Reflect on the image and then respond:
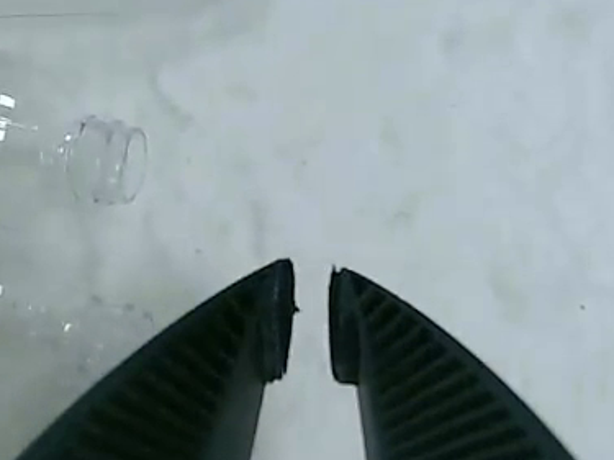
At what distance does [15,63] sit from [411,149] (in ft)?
0.37

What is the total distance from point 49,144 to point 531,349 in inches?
5.20

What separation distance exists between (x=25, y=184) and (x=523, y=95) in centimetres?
13.6

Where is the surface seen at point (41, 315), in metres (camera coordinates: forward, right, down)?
(0.177, -0.062, 0.020)

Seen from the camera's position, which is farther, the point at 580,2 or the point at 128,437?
the point at 580,2

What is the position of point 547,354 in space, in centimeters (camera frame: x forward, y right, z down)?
(17.5, 5.7, 3.0)

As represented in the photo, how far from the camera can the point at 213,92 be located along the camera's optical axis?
8.01 inches

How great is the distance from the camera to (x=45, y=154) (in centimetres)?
19.4

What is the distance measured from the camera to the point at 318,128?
0.20 m

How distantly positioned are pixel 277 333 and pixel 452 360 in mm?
33

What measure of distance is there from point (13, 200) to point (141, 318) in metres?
0.05

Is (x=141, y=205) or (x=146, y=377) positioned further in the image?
(x=141, y=205)

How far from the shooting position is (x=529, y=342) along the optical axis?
176 mm

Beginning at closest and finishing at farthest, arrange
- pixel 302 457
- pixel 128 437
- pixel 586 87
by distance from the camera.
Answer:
pixel 128 437, pixel 302 457, pixel 586 87

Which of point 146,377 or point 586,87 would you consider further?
point 586,87

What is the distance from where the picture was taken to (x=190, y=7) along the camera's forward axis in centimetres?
21.6

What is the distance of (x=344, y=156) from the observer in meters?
0.20

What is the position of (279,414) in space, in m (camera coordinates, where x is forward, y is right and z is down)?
(0.168, -0.006, 0.041)

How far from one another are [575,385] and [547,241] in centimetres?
3.6

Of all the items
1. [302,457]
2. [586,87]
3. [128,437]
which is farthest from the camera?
[586,87]

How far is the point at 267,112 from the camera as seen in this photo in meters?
0.20

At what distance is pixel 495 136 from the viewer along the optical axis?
0.20m

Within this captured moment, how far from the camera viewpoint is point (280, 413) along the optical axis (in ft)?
0.55
